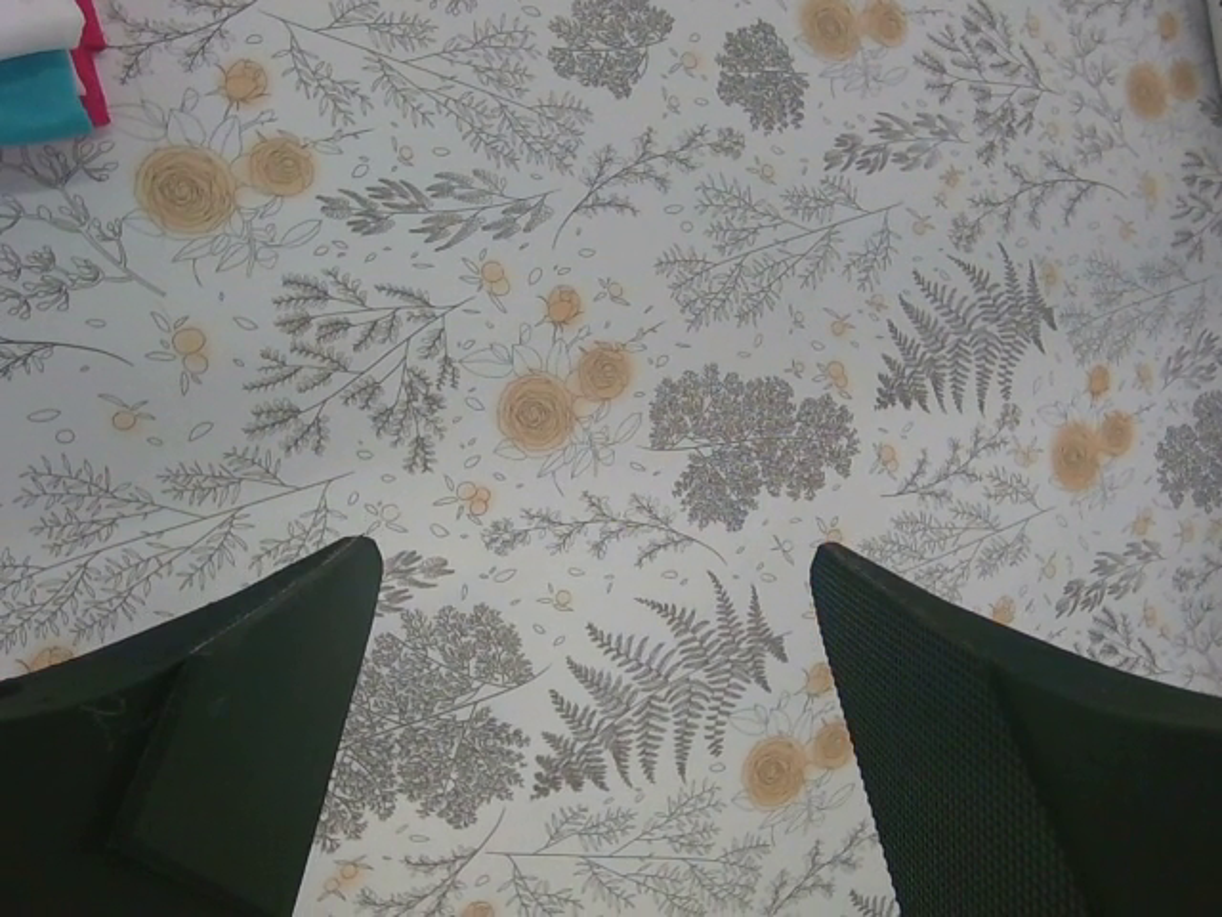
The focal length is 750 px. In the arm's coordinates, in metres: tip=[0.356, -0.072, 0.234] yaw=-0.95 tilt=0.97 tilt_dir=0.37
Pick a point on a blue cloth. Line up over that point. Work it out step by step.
Blue cloth: at (41, 104)
Where the gripper would land: (433, 524)
Gap right in the picture ≈ -0.147 m
Gap up in the picture ≈ 0.150 m
Picture right, in the arm's axes = (cos(yaw), sin(yaw)) = (cos(-0.95), sin(-0.95)) = (0.582, -0.813)
Picture up, in the arm's axes = (-sin(yaw), cos(yaw)) = (0.813, 0.582)
Move = gap right × picture right + gap up × picture up = -0.147 × (0.582, -0.813) + 0.150 × (0.813, 0.582) = (0.036, 0.207) m
Goal = tip + move = (0.356, -0.072) + (0.036, 0.207) = (0.392, 0.135) m
Distance to move = √(0.036² + 0.207²) = 0.210 m
Lined up to begin with (within 0.02 m)? 0.210 ≥ 0.02, so no
